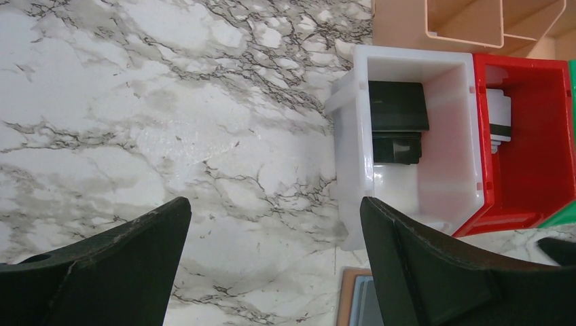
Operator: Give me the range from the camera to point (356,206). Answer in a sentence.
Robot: Measured from the camera, point (356,206) is 24.8 centimeters away.
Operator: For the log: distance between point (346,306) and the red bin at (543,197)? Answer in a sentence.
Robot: The distance from point (346,306) to the red bin at (543,197) is 24.6 centimeters.
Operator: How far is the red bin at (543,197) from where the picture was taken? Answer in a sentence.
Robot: The z-distance from the camera to the red bin at (543,197) is 31.9 centimeters.
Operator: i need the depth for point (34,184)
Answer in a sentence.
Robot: In this image, the depth of point (34,184) is roughly 24.8 centimeters.
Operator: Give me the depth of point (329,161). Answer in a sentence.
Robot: Point (329,161) sits 31.3 centimeters from the camera.
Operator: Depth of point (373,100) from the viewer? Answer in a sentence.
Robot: The distance from the camera to point (373,100) is 30.1 centimeters.
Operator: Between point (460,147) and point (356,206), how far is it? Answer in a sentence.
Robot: The real-world distance between point (356,206) and point (460,147) is approximately 12.0 centimeters.
